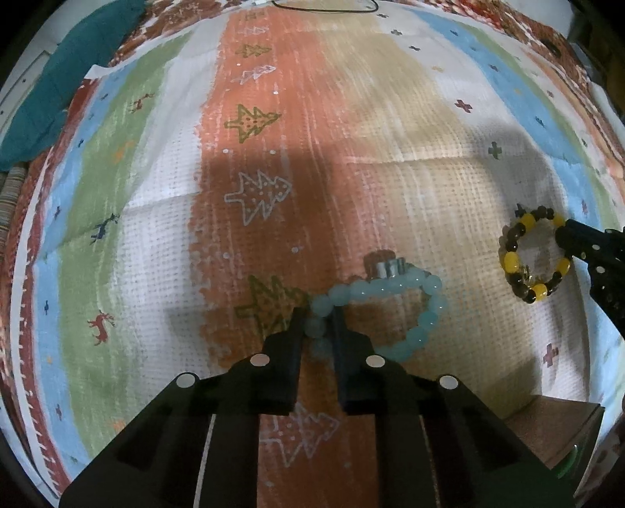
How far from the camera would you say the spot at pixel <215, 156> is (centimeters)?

14.5 centimeters

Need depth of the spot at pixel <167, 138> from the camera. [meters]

0.153 meters

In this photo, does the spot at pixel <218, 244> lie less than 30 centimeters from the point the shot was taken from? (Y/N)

Y

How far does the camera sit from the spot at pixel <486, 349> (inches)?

4.4 inches

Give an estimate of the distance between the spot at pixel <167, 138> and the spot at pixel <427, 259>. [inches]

8.4 inches

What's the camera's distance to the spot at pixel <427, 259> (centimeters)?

12.7 centimeters

